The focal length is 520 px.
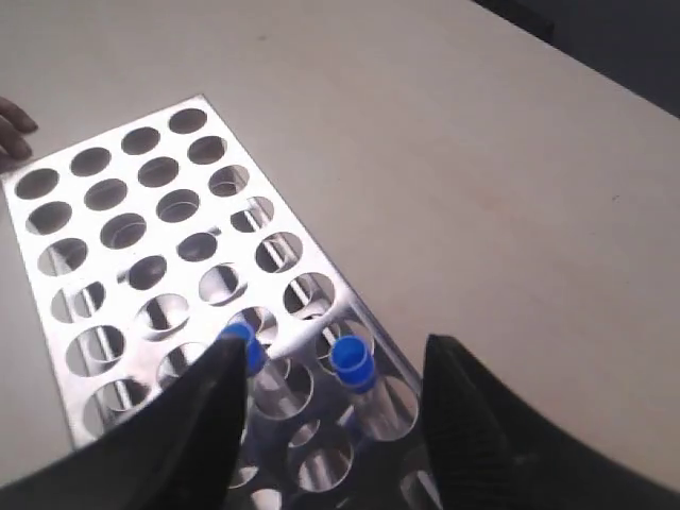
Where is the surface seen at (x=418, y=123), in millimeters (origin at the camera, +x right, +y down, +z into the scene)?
(62, -84, 410)

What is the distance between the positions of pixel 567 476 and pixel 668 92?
0.778m

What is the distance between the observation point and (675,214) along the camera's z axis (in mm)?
337

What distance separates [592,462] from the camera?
0.233 feet

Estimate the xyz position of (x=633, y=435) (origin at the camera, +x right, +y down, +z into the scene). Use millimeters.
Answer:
(141, 97, 252)

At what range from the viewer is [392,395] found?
0.583 ft

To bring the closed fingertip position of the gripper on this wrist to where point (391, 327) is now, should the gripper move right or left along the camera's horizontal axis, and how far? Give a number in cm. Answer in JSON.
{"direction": "right", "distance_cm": 3.0}

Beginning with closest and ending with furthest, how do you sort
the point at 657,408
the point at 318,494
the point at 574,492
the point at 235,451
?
the point at 574,492, the point at 235,451, the point at 318,494, the point at 657,408

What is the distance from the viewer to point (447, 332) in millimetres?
292

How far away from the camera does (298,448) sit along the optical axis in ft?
0.559

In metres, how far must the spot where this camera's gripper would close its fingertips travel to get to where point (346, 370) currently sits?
0.062

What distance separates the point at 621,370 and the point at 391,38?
34.9cm

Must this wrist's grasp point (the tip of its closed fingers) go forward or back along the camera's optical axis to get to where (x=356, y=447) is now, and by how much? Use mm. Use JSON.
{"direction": "forward", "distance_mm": 48}

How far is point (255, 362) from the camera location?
0.606 ft

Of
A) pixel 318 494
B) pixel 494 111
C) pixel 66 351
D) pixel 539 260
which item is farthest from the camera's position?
pixel 494 111

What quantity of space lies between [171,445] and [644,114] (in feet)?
1.415

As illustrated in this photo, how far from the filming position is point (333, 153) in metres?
0.393

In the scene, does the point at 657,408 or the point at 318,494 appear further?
the point at 657,408

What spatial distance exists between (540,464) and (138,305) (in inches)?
7.08

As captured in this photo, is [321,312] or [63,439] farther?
[63,439]

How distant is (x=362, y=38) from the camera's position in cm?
49.7

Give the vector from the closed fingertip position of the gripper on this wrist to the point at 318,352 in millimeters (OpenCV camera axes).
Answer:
(-7, 13, 73)

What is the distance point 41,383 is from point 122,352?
0.120 m

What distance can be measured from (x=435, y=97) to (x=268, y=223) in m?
0.246

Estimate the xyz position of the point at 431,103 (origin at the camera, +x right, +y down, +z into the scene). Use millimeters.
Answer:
(76, -104, 426)

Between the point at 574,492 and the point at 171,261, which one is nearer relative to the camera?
the point at 574,492

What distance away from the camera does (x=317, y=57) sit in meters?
0.480
